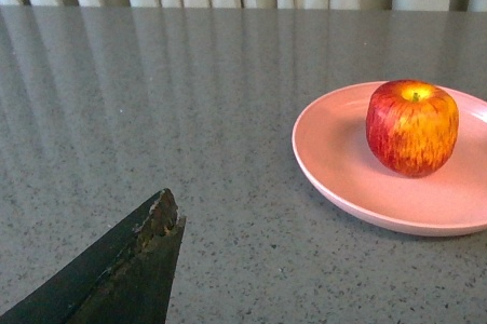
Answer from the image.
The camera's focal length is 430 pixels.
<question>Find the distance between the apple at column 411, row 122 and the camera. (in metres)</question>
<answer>0.305 metres or so.</answer>
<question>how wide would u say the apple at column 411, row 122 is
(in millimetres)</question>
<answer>67 millimetres, roughly.</answer>
